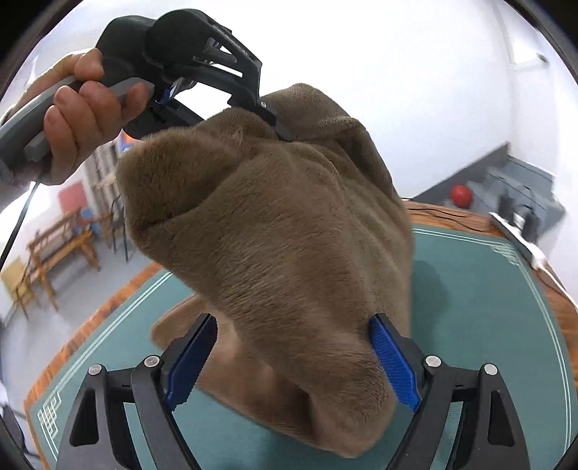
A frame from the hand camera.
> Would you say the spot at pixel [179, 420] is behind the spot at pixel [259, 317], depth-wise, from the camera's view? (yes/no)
yes
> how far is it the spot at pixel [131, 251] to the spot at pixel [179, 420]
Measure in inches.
approx. 102.1 in
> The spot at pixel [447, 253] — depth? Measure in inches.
approx. 14.0 in
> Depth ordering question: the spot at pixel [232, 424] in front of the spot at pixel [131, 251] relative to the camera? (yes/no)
yes
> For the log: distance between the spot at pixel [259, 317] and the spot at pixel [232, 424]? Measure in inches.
approx. 6.6 in
